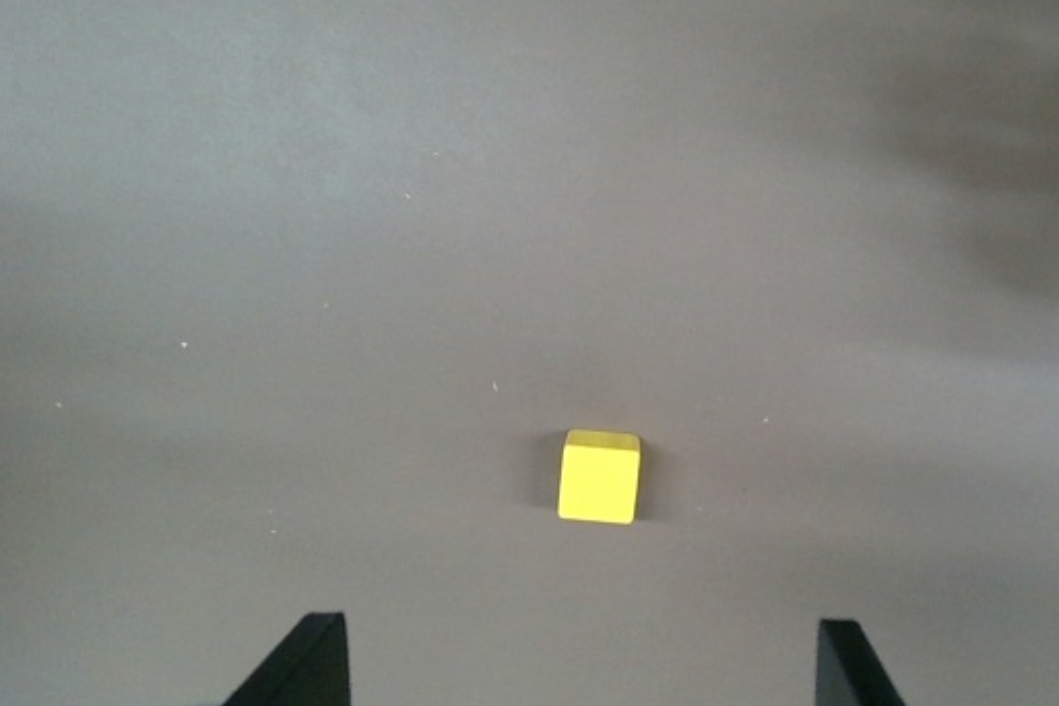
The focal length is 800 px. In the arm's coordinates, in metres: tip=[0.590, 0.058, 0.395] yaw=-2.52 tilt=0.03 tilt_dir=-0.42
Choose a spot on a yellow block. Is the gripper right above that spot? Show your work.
Yellow block: at (599, 467)
Spot straight below the gripper: (631, 382)
Gap right in the image ≈ -0.020 m
Gap up in the image ≈ -0.050 m
Image right, in the arm's axes = (cos(yaw), sin(yaw)) = (cos(-2.52), sin(-2.52)) = (-0.813, -0.582)
Image up, in the arm's axes = (-sin(yaw), cos(yaw)) = (0.582, -0.813)
Move = gap right * image right + gap up * image up = -0.020 * (-0.813, -0.582) + (-0.050) * (0.582, -0.813) = (-0.013, 0.052) m
New position = tip + move = (0.590, 0.058) + (-0.013, 0.052) = (0.577, 0.110) m
Length of the move = sqrt((-0.013)^2 + 0.052^2) = 0.054 m
Lined up (within 0.02 m)? 0.054 >= 0.02, so no
